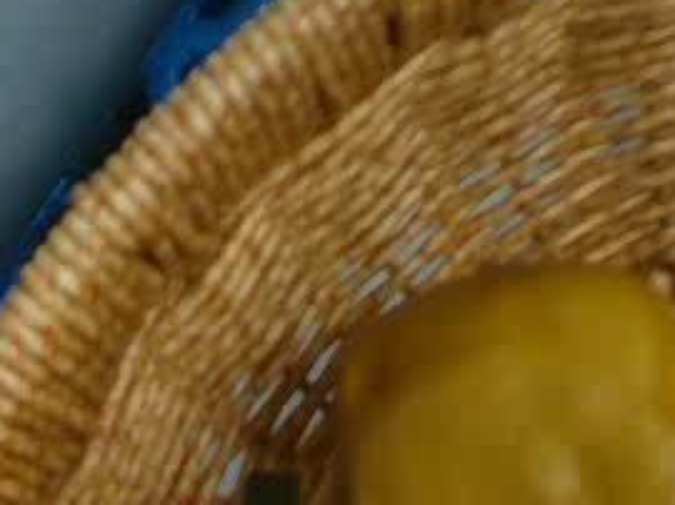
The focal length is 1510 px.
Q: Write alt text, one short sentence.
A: A blurry close-up of a tan woven basket with a rounded yellow object in it.
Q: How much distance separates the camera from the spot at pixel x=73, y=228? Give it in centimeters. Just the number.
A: 17.3
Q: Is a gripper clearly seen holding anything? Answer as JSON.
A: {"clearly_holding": false}
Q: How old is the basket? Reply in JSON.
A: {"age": null, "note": "can't tell from the photo"}
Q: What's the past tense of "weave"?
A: Wove
